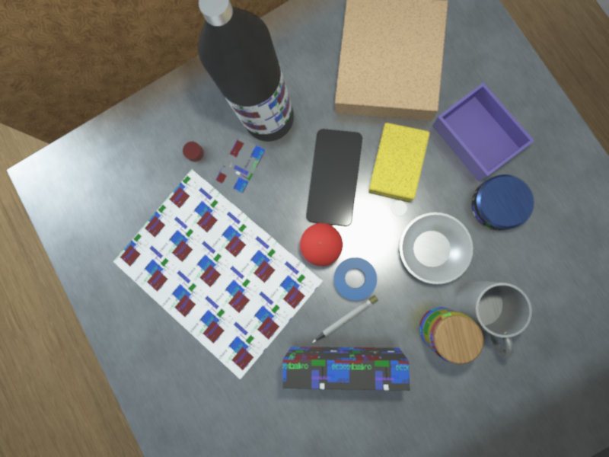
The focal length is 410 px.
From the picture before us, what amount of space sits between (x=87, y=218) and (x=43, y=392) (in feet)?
3.864

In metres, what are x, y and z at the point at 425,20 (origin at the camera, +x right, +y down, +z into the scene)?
(0.194, -0.333, 0.662)

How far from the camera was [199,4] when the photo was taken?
1.344ft

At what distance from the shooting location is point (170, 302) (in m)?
0.701

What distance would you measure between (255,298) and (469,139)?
440mm

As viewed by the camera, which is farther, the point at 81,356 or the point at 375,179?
the point at 81,356

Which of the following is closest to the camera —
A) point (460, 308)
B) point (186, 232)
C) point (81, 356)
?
point (460, 308)

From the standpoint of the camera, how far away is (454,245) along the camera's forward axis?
660 millimetres

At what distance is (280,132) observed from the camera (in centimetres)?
68.9

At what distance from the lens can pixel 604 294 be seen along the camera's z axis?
640 millimetres

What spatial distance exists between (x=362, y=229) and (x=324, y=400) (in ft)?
0.922

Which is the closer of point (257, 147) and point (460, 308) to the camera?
point (460, 308)

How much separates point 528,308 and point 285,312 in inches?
14.08

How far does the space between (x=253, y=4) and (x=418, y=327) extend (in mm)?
752

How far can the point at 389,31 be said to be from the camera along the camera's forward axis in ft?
2.184

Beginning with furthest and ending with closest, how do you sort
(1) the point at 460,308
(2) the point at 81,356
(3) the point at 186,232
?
(2) the point at 81,356
(3) the point at 186,232
(1) the point at 460,308

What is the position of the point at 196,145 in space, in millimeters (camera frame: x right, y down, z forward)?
(-185, -142, 705)

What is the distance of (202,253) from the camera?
704 millimetres

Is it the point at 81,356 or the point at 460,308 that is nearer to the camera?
the point at 460,308

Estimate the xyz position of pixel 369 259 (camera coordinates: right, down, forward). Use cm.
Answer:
(10.7, 5.0, 67.8)

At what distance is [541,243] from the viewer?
65.6 cm

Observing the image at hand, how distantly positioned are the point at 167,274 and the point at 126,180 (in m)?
0.182

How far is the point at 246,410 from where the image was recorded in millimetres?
672
